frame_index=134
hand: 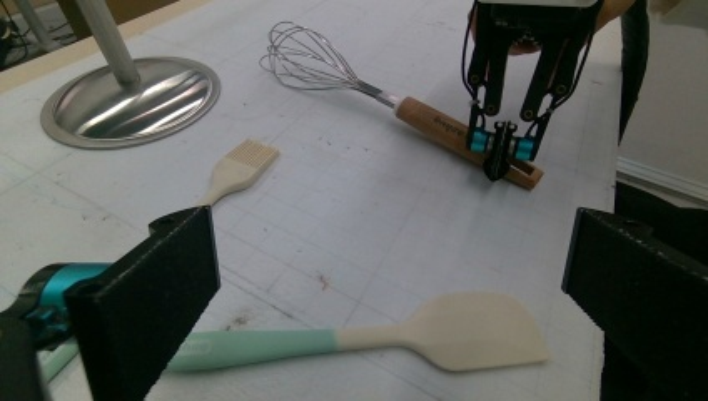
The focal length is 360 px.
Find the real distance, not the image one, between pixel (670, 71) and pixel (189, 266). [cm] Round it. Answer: 138 cm
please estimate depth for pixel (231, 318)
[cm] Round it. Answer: 19 cm
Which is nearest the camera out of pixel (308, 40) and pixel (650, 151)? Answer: pixel (308, 40)
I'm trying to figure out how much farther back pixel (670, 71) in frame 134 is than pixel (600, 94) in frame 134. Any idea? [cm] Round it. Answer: 67 cm
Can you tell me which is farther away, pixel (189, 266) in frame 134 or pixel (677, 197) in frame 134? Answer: pixel (677, 197) in frame 134
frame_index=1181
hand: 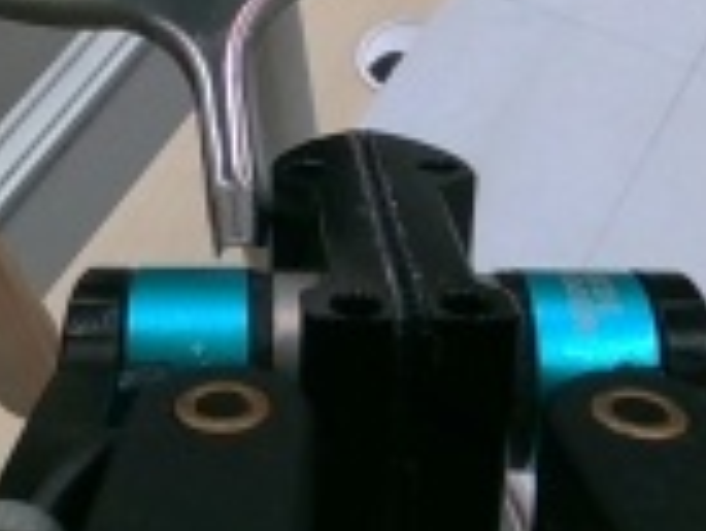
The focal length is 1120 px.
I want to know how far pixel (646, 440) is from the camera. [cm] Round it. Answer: 7 cm
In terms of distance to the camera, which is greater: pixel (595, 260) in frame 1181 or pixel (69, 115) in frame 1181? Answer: pixel (69, 115) in frame 1181
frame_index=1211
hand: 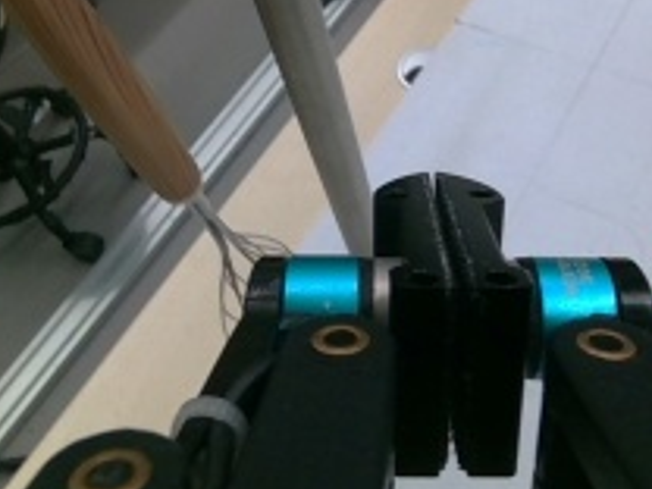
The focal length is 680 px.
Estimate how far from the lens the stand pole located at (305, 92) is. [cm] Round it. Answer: 22 cm
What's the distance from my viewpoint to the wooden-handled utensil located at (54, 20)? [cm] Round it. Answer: 15 cm
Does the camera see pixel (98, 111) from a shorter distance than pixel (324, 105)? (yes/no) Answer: yes
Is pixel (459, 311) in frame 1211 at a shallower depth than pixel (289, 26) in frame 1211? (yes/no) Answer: yes
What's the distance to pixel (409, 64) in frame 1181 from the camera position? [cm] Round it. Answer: 58 cm
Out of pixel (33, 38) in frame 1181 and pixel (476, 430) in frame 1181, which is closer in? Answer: pixel (476, 430) in frame 1181
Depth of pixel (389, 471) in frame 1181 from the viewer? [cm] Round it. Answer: 9 cm
